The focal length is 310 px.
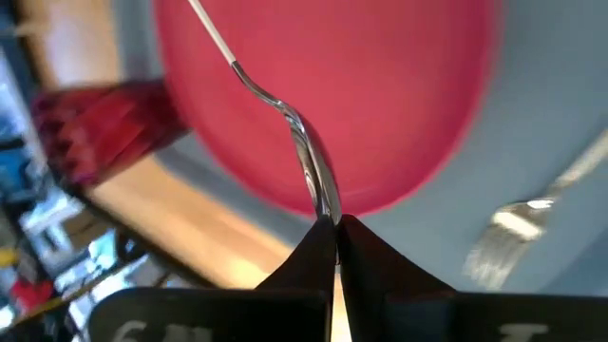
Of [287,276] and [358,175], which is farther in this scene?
[358,175]

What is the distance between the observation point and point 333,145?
25.2 centimetres

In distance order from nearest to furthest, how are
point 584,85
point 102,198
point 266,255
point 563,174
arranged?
1. point 584,85
2. point 563,174
3. point 266,255
4. point 102,198

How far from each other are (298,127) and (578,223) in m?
0.197

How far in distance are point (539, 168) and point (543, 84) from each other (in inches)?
2.07

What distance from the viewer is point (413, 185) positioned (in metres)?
0.206

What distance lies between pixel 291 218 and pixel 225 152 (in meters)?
0.096

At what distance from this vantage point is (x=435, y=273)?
0.266 m

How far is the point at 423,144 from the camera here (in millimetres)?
204

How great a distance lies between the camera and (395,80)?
20.4 cm

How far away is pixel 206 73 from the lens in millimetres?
288

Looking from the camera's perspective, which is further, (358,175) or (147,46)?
(147,46)

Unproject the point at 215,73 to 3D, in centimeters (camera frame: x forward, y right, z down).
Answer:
(28.6, -8.5, -9.4)

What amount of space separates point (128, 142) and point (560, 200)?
13.46 inches

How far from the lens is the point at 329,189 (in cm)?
11.3

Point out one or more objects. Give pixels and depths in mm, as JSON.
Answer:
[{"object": "fork", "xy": [503, 237], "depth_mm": 221}]

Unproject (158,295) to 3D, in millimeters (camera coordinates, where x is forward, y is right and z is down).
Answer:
(35, -17, 14)

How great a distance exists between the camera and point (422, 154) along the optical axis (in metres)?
0.204
